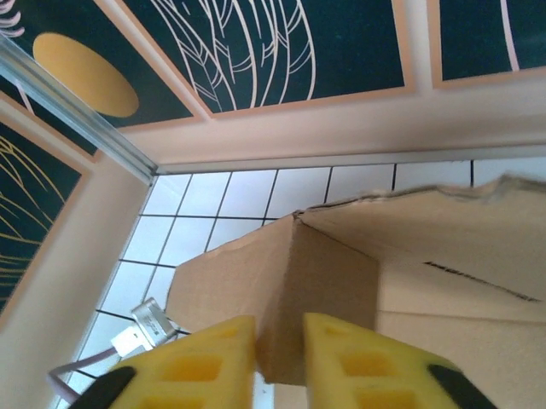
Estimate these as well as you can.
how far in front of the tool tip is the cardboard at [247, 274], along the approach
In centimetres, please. 3.0
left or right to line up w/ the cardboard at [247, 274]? left
